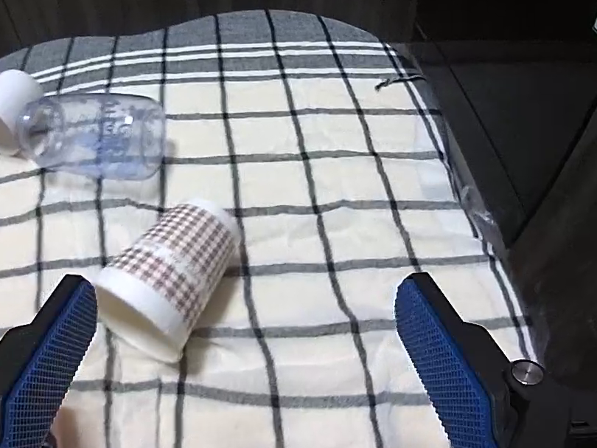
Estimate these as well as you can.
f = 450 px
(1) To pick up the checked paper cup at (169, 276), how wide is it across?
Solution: 0.059 metres
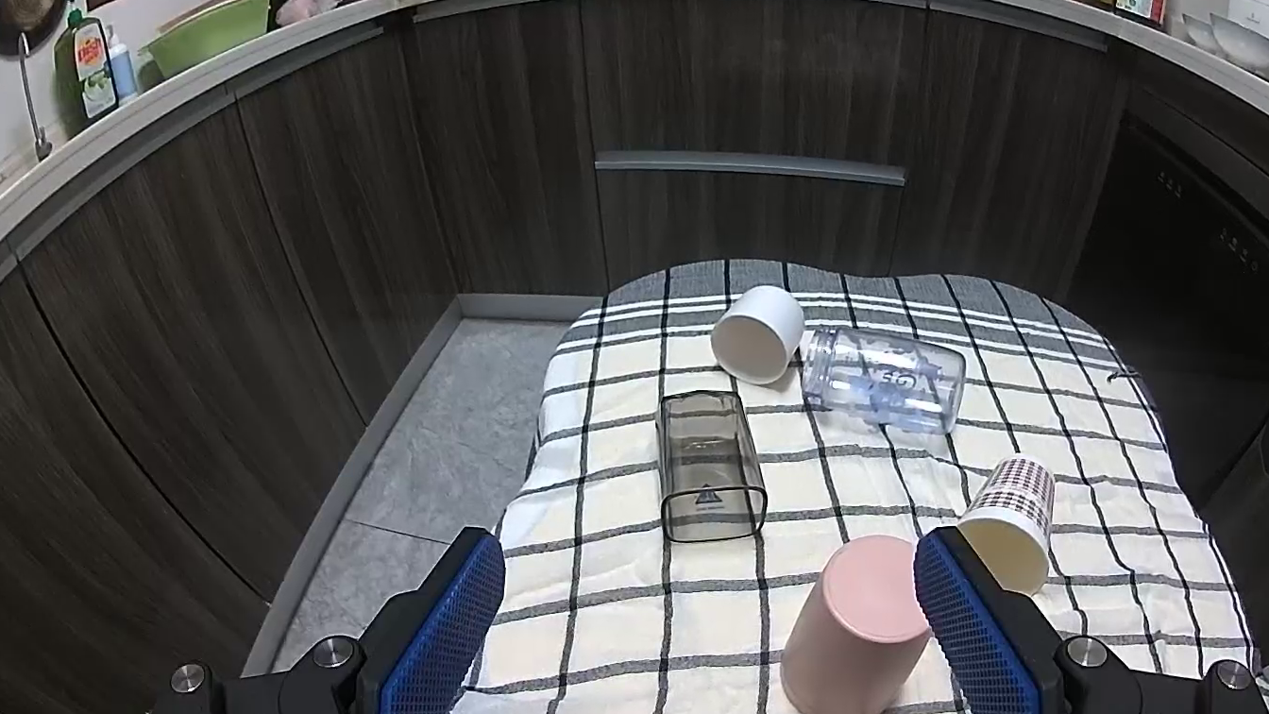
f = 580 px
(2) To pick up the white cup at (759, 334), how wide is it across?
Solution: 0.067 metres
